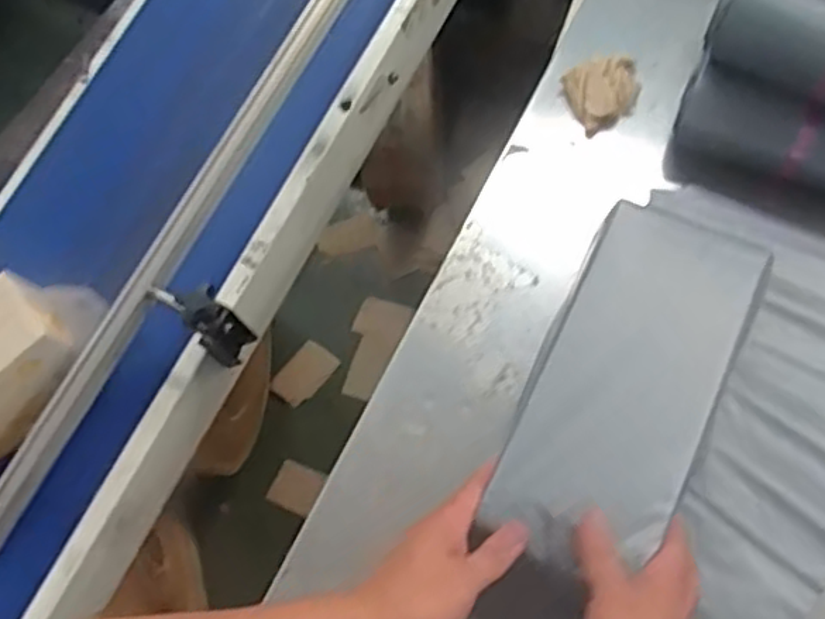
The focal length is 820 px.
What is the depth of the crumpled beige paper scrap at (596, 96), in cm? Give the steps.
Edge pixels: (566, 103), (636, 68)
Actual span ≈ 7.8 cm
Span in pixels = √((636 - 566)² + (103 - 68)²) = 78 px
Depth = focal length × actual span / span in pixels = 820 × 7.8 / 78 = 82.0 cm
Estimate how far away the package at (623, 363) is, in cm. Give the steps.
Edge pixels: (697, 224), (552, 565)
Actual span ≈ 29.9 cm
Span in pixels = √((697 - 552)² + (565 - 224)²) = 371 px
Depth = focal length × actual span / span in pixels = 820 × 29.9 / 371 = 66.1 cm
